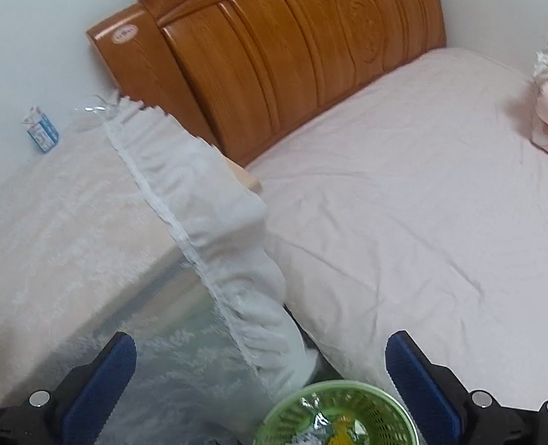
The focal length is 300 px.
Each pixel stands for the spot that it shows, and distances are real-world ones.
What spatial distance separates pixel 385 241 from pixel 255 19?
60.1 cm

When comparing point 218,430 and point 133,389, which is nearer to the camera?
point 133,389

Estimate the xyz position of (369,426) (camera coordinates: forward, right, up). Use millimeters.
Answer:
(543, 220, -444)

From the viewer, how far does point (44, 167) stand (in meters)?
0.497

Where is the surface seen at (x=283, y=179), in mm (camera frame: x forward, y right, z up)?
(750, 24, 106)

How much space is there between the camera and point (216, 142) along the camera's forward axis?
0.743 meters

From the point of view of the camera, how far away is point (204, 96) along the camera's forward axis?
0.639 meters

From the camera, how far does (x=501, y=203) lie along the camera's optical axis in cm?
59.4

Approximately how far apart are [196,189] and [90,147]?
1.125ft

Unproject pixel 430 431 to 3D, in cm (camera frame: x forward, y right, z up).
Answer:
(6.6, 4.8, -6.0)

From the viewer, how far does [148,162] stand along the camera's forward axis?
1.199 feet

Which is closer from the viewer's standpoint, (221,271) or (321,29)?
(221,271)

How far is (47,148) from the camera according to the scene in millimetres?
538

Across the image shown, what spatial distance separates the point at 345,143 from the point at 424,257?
0.382 m

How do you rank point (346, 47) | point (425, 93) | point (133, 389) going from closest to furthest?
point (133, 389) < point (346, 47) < point (425, 93)

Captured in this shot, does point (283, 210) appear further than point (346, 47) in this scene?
No

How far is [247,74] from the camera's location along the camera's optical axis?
67.5 centimetres

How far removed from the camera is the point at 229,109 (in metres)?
0.691

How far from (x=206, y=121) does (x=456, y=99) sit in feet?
2.761

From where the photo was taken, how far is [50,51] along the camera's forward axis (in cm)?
46.8

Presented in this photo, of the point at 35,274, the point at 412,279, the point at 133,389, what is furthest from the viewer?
the point at 412,279

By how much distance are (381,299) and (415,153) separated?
42.6 cm

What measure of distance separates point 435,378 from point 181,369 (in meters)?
0.367
